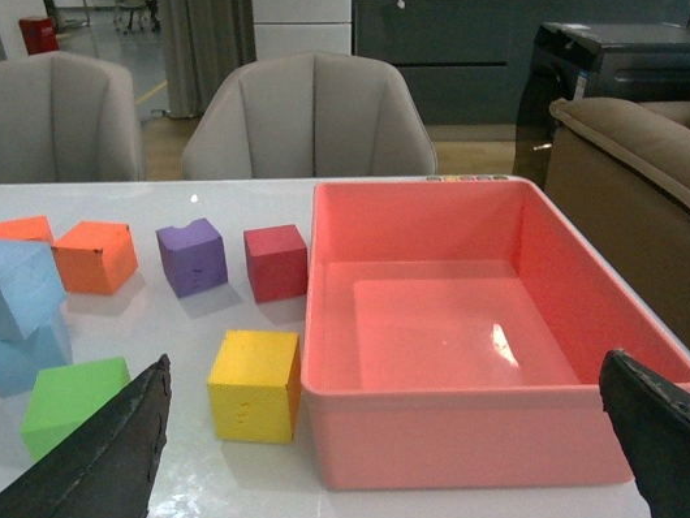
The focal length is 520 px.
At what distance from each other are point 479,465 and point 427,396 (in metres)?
0.08

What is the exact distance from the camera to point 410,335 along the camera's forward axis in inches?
20.32

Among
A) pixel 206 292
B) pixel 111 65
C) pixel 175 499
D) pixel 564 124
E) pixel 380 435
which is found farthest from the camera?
pixel 564 124

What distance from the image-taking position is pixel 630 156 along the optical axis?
1.37 m

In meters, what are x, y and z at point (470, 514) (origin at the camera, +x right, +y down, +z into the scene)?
(0.085, 0.174, 0.357)

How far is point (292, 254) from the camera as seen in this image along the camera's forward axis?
54.6 cm

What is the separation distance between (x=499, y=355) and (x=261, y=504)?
25.4cm

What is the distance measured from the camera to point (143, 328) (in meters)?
0.53

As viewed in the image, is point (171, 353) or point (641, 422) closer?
point (641, 422)

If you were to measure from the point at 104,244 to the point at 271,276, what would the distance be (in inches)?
7.43

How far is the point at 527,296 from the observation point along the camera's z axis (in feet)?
1.87

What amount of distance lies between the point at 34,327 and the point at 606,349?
462 millimetres

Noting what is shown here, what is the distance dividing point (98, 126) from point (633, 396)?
111.9cm

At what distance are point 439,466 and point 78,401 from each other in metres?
0.25

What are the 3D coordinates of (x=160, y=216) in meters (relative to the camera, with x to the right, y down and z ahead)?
(-0.272, -0.063, 0.753)

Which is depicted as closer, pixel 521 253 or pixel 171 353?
pixel 171 353

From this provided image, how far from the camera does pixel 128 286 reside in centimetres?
59.2

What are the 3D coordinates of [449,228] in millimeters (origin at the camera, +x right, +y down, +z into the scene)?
(122, -36, 614)

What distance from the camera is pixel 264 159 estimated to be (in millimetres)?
1068

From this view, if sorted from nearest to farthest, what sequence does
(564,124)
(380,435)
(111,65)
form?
1. (380,435)
2. (111,65)
3. (564,124)

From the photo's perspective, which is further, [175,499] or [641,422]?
[175,499]

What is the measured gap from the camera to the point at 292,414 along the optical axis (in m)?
0.39

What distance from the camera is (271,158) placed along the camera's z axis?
1.07 metres
